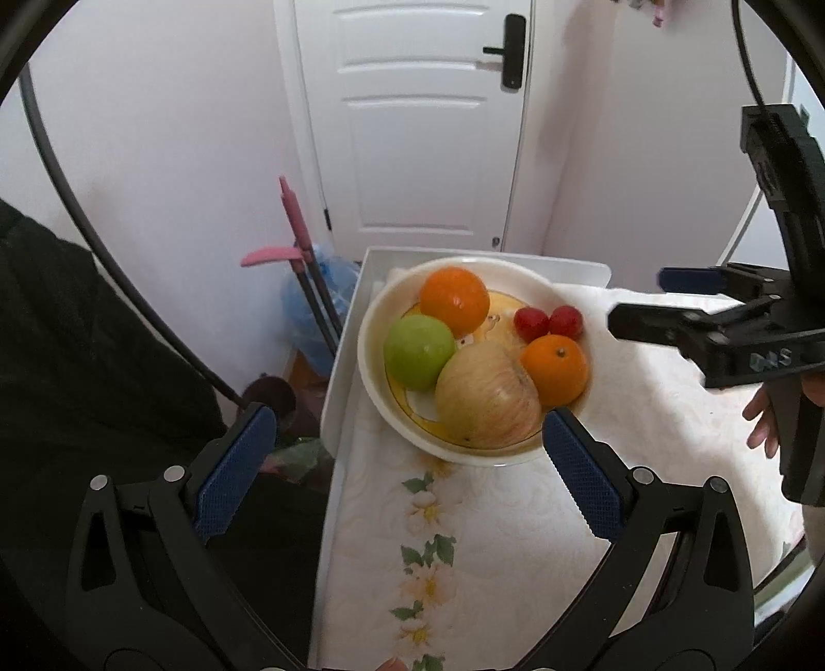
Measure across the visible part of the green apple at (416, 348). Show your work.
Physical size ≈ 5.4 cm
Endpoints: (396, 382), (435, 319)
Apparent size = √((435 - 396)² + (382 - 319)²) = 74 px
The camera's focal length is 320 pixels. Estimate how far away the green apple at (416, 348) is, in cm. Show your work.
Distance = focal length · physical size / apparent size = 320 · 5.4 / 74 = 23.4 cm
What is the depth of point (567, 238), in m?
1.03
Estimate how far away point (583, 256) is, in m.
0.92
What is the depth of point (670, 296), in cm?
30.8
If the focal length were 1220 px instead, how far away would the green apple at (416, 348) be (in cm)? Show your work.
Distance = focal length · physical size / apparent size = 1220 · 5.4 / 74 = 89.0 cm
